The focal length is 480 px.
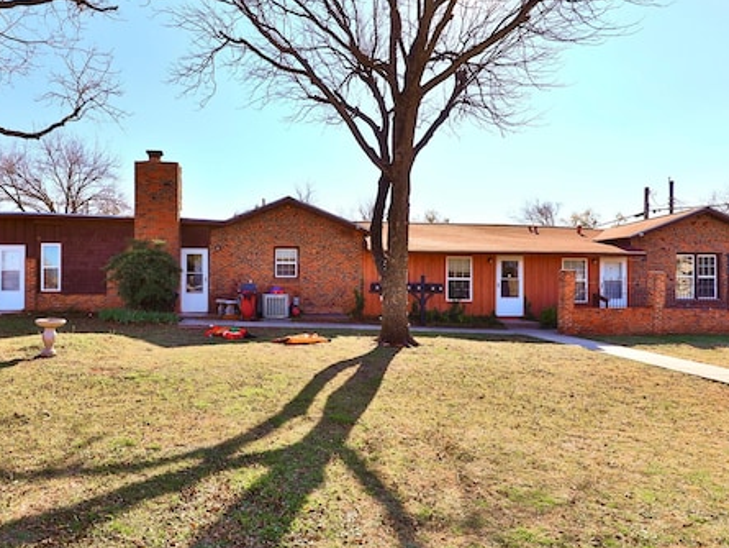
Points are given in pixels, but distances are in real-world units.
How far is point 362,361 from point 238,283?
9.23 meters

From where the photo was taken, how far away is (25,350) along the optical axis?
8291mm

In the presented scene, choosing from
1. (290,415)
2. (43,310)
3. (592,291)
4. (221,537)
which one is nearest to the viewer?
(221,537)

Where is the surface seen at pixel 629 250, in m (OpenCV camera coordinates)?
(10.14, -0.91, 20.11)

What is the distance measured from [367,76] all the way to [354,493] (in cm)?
1078

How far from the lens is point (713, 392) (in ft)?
26.9

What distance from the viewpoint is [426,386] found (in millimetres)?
7588

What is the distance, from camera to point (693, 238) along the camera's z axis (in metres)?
20.9

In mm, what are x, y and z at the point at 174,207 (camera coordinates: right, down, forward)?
(-6717, -2334, 16145)

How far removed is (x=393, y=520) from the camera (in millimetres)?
3403

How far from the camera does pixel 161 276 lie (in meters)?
13.9

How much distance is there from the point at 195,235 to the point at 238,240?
5.23ft

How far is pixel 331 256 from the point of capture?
17.6m

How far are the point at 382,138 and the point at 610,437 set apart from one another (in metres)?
8.49

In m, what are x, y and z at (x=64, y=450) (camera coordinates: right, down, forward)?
(-2.75, 1.62, 4.06)

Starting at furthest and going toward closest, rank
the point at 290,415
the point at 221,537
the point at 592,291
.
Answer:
the point at 592,291
the point at 290,415
the point at 221,537

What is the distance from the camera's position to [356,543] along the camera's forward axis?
305 cm

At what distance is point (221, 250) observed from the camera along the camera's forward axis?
17099mm

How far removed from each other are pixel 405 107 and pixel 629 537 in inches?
387

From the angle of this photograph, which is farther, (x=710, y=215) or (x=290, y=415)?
(x=710, y=215)

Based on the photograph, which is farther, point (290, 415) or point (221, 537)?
point (290, 415)

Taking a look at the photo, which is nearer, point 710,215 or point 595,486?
point 595,486

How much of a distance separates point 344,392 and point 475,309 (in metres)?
12.3
